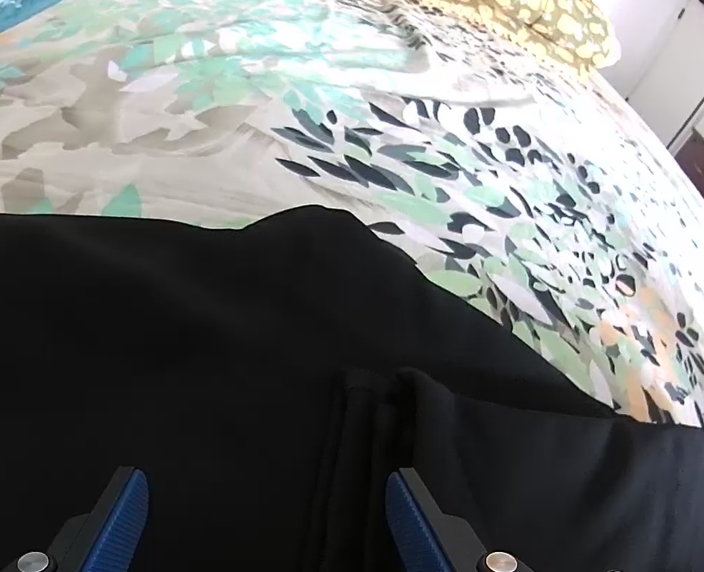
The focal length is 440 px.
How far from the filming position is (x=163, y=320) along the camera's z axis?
0.493ft

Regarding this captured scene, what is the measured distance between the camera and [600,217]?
0.437 meters

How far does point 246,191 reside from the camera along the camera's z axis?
255 millimetres

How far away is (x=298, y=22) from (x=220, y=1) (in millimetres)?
110

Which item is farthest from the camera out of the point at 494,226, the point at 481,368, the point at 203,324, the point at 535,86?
the point at 535,86

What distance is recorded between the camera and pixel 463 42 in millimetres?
701

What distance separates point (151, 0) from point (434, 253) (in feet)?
1.589

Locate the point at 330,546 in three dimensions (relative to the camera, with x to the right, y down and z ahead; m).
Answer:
(-0.004, 0.081, 0.122)

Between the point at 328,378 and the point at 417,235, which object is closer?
the point at 328,378

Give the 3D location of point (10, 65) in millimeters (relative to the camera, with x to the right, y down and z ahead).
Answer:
(-290, -224, 276)

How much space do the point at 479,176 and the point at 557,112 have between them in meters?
0.392

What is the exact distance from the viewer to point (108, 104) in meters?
0.276

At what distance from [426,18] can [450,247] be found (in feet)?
2.263

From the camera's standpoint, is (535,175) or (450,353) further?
(535,175)

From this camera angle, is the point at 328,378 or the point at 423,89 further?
the point at 423,89

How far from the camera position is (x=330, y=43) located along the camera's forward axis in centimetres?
47.3

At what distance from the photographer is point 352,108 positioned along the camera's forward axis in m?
0.379

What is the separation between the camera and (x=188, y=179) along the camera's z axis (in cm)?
24.6

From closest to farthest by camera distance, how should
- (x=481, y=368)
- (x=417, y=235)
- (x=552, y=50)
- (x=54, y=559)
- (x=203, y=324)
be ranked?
(x=54, y=559) → (x=203, y=324) → (x=481, y=368) → (x=417, y=235) → (x=552, y=50)

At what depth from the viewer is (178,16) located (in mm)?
416

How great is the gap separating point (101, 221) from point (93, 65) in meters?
0.243

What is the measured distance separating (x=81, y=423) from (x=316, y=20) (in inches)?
22.85

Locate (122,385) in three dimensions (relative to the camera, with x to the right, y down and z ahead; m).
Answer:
(-0.077, 0.033, 0.132)
